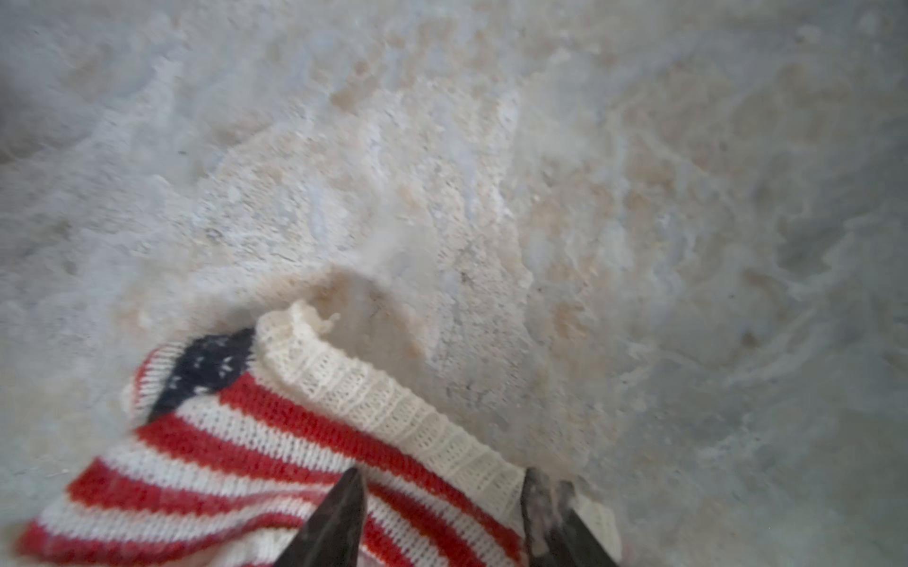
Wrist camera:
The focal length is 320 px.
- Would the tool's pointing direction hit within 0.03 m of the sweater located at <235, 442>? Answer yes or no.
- No
